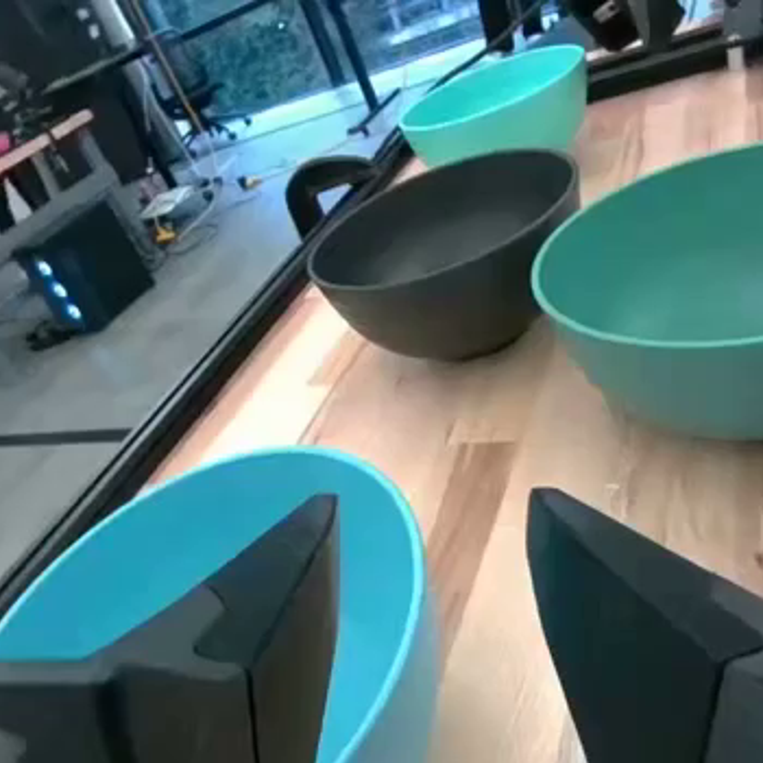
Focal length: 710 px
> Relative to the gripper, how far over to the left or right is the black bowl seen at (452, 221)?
Right 1.7 inches.
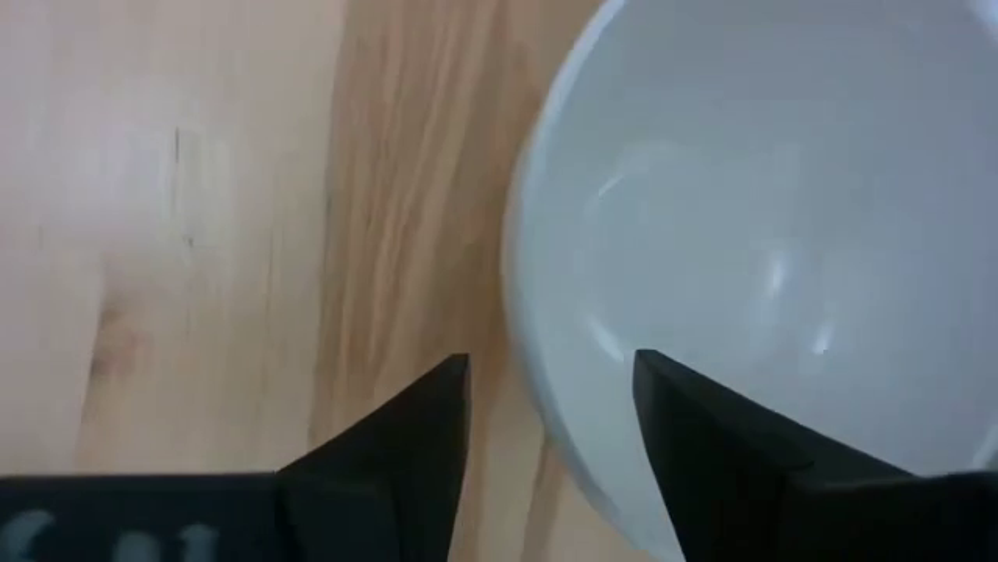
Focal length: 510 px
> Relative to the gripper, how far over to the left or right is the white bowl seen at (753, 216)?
Right 2.9 inches.
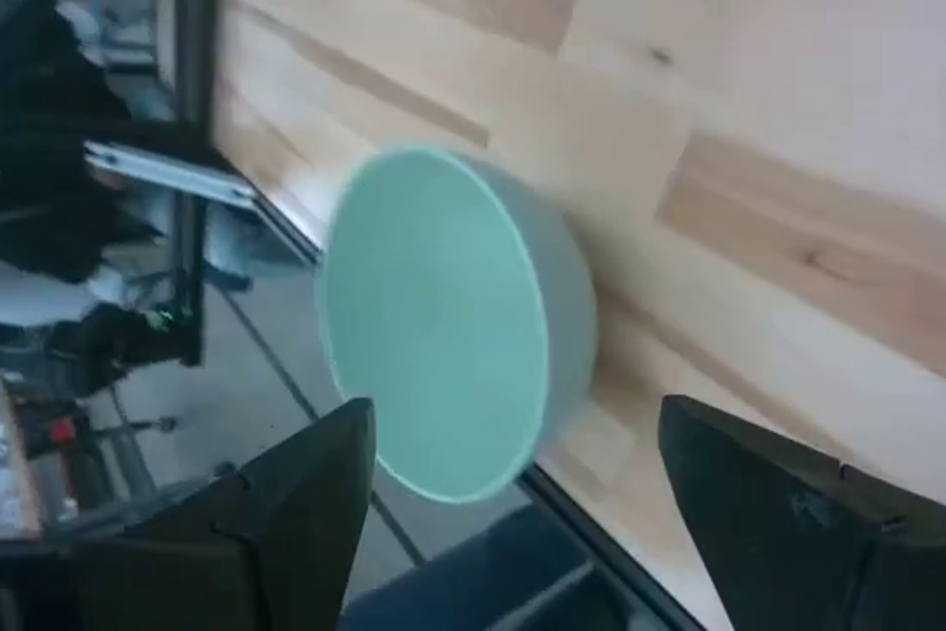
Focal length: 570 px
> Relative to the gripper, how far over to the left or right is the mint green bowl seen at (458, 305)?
Left 0.5 inches.
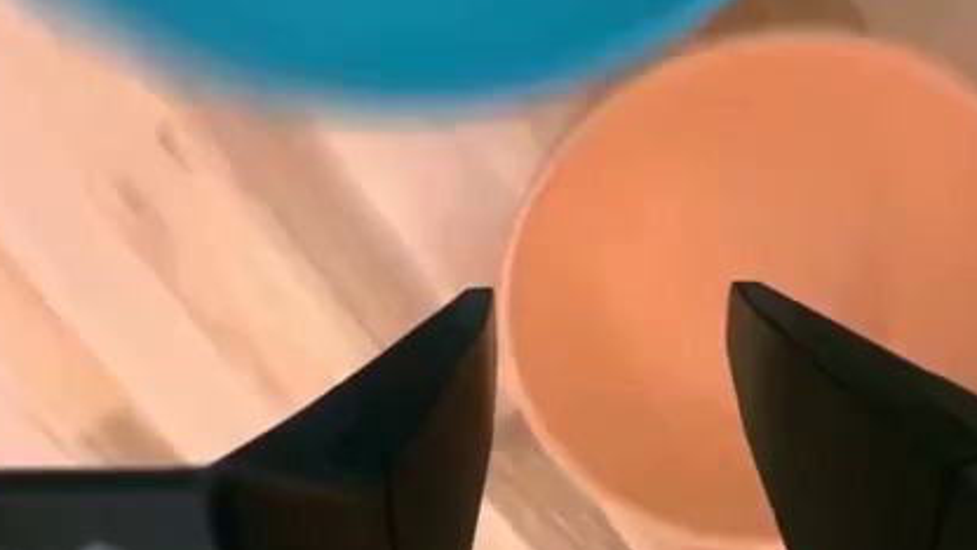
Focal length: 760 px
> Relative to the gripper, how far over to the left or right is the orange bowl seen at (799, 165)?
Right 3.1 inches.
